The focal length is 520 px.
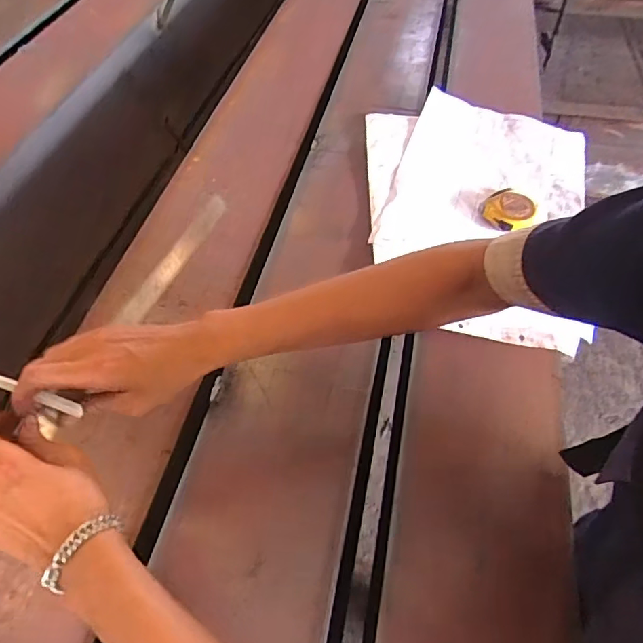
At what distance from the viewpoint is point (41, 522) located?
348 millimetres

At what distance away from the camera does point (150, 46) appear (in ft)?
4.93

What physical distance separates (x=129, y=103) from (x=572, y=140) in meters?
1.31

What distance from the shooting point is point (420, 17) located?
1.19 meters

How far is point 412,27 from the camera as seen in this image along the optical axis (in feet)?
3.74

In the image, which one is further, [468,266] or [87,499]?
[468,266]

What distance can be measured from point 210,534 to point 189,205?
529 mm

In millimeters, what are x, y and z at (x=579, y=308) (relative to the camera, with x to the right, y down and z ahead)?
(186, -9, 372)

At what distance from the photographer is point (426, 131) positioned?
92.5 cm

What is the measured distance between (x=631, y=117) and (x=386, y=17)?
1.01m

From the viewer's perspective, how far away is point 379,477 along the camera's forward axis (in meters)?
1.49

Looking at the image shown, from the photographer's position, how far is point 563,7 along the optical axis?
2.17 m

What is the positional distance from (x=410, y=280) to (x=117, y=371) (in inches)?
9.84

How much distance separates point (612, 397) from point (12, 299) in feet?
5.69

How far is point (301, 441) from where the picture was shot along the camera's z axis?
0.60 meters

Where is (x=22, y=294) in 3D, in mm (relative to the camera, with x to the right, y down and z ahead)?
(-834, -75, 1442)

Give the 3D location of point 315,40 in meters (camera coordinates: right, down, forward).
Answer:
(-0.015, -0.651, 1.199)

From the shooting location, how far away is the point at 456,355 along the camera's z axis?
634 millimetres

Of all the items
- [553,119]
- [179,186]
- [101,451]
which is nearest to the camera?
[101,451]

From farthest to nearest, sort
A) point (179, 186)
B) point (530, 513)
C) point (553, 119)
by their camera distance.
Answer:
point (553, 119) → point (179, 186) → point (530, 513)

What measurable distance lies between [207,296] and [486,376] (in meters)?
0.38

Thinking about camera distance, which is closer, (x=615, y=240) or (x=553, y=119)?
(x=615, y=240)

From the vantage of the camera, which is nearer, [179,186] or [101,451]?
[101,451]
